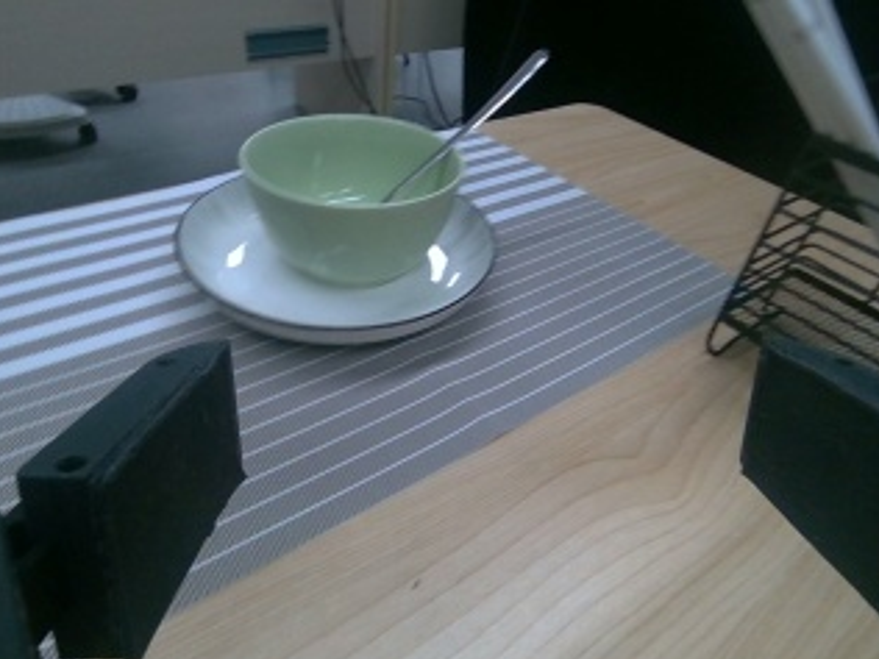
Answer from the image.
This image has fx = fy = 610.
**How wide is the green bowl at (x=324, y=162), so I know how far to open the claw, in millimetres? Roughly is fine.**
99

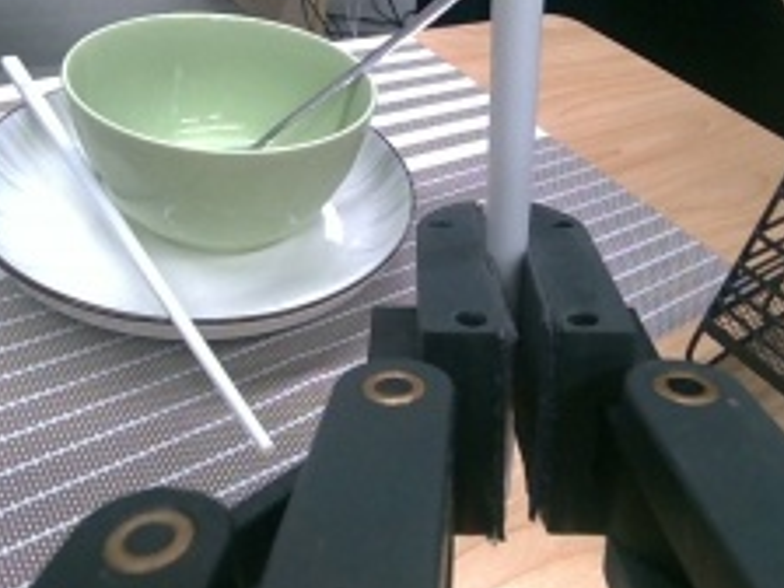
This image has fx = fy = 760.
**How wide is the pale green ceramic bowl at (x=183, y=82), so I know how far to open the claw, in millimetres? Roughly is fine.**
100

